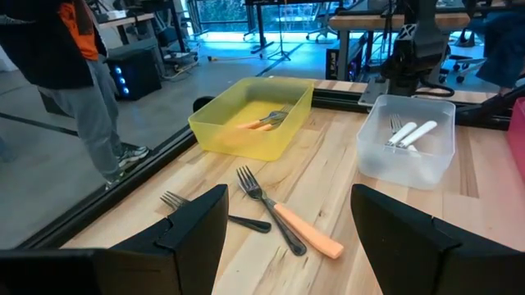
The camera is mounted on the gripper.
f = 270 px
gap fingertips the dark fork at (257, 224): 25.9 centimeters
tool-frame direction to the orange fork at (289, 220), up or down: down
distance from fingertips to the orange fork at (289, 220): 24.9 centimeters
